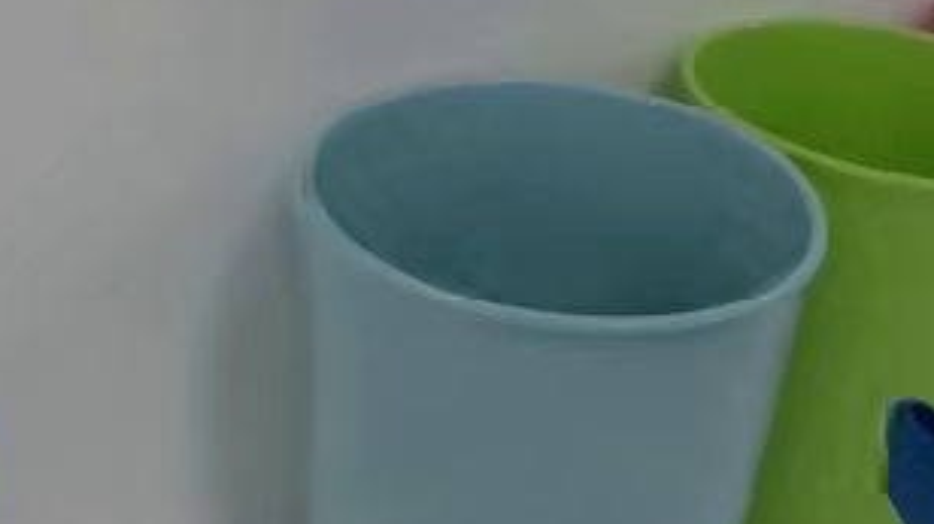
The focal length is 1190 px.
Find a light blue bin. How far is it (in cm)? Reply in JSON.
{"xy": [544, 392], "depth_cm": 31.6}
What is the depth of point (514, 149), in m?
0.45
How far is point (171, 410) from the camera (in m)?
0.43
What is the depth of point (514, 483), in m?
0.33
